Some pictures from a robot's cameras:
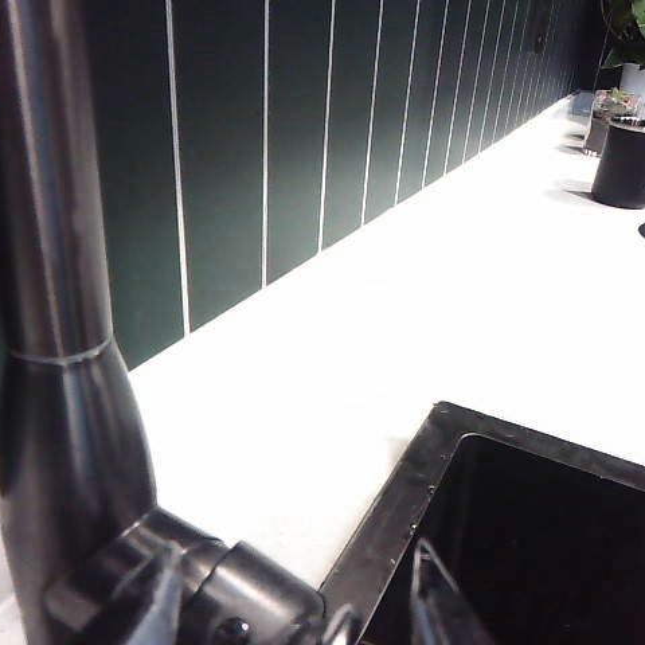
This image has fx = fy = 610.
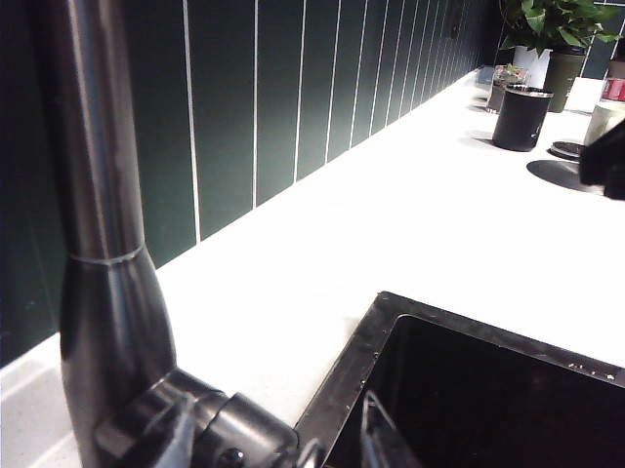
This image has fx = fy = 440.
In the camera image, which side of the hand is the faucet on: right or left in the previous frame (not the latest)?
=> Left
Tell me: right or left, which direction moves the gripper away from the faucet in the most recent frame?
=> Right
